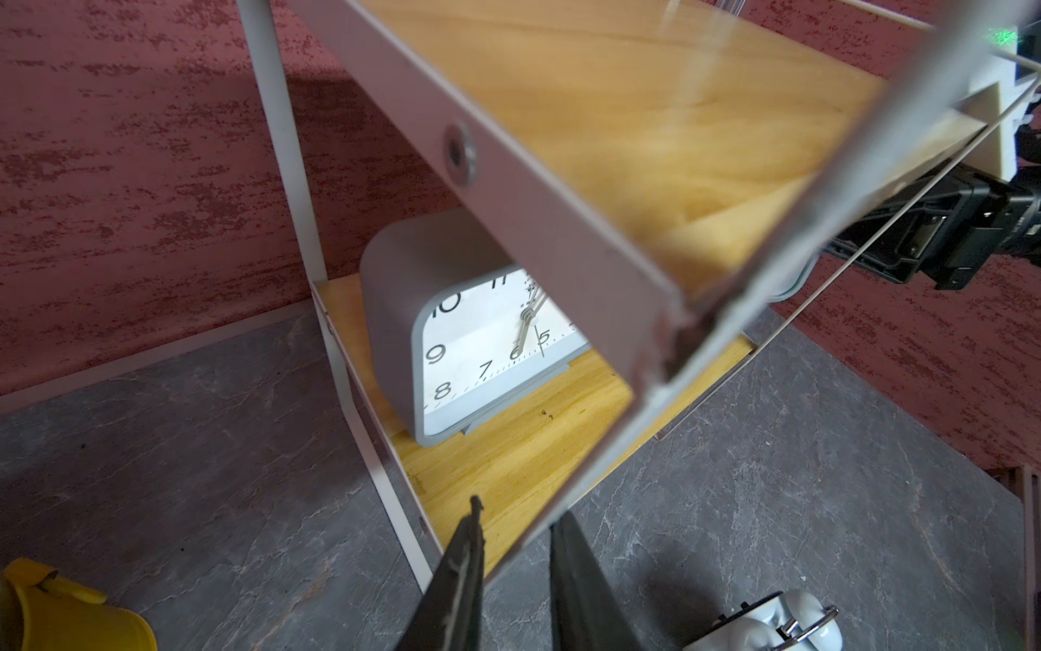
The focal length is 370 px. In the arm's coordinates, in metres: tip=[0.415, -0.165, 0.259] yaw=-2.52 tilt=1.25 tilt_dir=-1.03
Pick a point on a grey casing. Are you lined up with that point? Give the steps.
Grey casing: pixel (442, 265)
Going straight down, the gripper lands at: (517, 529)
Error right in the picture ≈ -0.031 m
Error up in the picture ≈ 0.077 m
Picture right, in the arm's axes = (cos(yaw), sin(yaw)) = (cos(-2.52), sin(-2.52)) = (-0.813, -0.582)
Picture up, in the arm's axes = (-sin(yaw), cos(yaw)) = (0.582, -0.813)
Move = error right * picture right + error up * picture up = -0.031 * (-0.813, -0.582) + 0.077 * (0.582, -0.813) = (0.070, -0.045) m
New position = tip + move = (0.415, -0.165) + (0.070, -0.045) = (0.485, -0.210) m
Distance to move = sqrt(0.070^2 + (-0.045)^2) = 0.083 m
Lined up (within 0.02 m)? 0.083 >= 0.02, so no
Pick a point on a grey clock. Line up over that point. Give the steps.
Grey clock: pixel (471, 337)
Going straight down, the gripper lands at: (517, 529)
Error right in the picture ≈ -0.016 m
Error up in the picture ≈ 0.081 m
Picture right, in the arm's axes = (cos(yaw), sin(yaw)) = (cos(-2.52), sin(-2.52)) = (-0.813, -0.582)
Picture up, in the arm's axes = (-sin(yaw), cos(yaw)) = (0.582, -0.813)
Move = error right * picture right + error up * picture up = -0.016 * (-0.813, -0.582) + 0.081 * (0.582, -0.813) = (0.060, -0.057) m
New position = tip + move = (0.415, -0.165) + (0.060, -0.057) = (0.475, -0.222) m
Distance to move = sqrt(0.060^2 + (-0.057)^2) = 0.083 m
Lined up before the move (within 0.02 m)? 0.083 >= 0.02, so no
